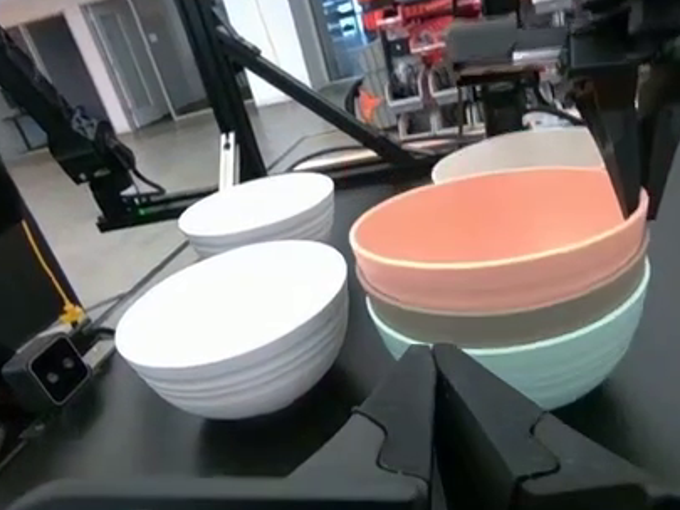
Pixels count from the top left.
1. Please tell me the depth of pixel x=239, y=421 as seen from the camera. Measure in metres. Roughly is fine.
Roughly 0.33 m from the viewpoint.
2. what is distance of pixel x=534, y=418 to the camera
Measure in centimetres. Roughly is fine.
About 7 cm from the camera.
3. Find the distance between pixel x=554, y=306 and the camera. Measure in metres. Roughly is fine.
About 0.21 m from the camera.
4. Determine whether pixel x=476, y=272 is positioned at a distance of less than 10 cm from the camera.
No.
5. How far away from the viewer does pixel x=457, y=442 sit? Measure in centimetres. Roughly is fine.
Its depth is about 8 cm.
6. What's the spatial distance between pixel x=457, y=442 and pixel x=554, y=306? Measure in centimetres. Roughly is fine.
Best guess: 15 cm.
